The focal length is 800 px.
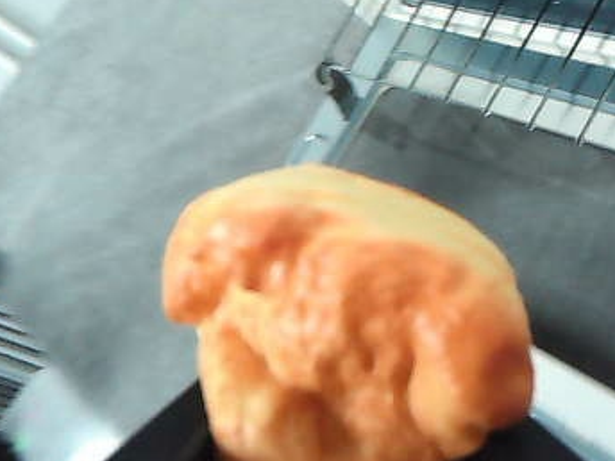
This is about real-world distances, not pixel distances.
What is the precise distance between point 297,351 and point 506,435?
0.027 m

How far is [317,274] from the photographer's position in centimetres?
8.6

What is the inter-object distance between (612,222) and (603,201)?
0.041ft

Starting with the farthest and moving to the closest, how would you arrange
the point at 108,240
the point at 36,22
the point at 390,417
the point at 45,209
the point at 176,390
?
the point at 36,22 → the point at 45,209 → the point at 108,240 → the point at 176,390 → the point at 390,417

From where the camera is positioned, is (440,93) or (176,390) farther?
(176,390)

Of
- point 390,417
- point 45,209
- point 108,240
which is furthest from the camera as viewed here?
point 45,209

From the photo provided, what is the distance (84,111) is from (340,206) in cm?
65.0

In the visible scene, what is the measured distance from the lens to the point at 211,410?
3.63 inches

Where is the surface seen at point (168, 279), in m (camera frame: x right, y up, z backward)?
(-0.016, -0.006, -0.096)

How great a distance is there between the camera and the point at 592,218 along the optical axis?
1.207ft

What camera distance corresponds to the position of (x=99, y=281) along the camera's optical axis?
23.09 inches

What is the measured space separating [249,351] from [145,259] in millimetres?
485

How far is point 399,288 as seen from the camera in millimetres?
85

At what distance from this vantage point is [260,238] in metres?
0.090

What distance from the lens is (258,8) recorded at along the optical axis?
1.999 feet

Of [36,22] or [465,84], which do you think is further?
[36,22]

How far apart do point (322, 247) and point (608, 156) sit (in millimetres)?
322

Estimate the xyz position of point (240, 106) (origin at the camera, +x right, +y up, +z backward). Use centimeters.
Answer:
(-4.8, 8.8, -56.9)

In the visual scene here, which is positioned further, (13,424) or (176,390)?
(13,424)

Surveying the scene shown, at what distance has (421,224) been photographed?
9.6cm

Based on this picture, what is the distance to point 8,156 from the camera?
758mm

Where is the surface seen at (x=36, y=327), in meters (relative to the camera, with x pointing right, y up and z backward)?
(-0.200, -0.072, -0.611)

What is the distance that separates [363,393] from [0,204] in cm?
70.2
